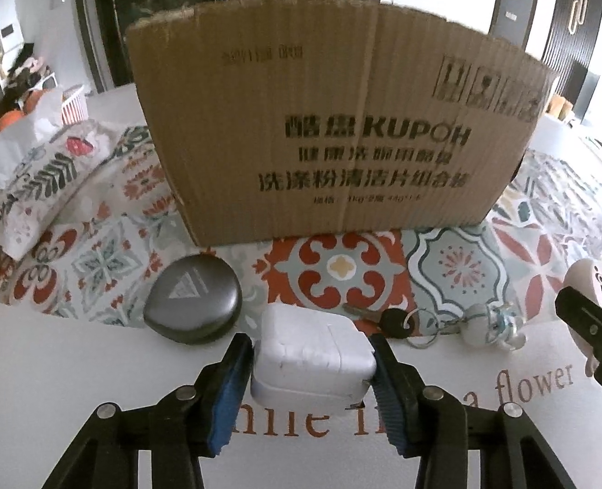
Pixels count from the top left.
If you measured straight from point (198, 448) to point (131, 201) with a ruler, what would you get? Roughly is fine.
The Euclidean distance from point (198, 448) to point (131, 201) measures 242 millimeters.
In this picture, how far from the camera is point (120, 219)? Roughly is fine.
From the look of it, point (120, 219) is 217 millimeters from the camera.
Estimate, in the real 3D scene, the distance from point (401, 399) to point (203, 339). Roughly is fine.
Point (401, 399) and point (203, 339) sit about 108 millimeters from each other.
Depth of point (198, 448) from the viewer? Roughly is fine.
The distance between the lens and point (198, 448) is 54 millimeters.
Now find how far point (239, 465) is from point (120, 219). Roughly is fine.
The distance of point (120, 219) from point (239, 465) is about 218 millimeters.
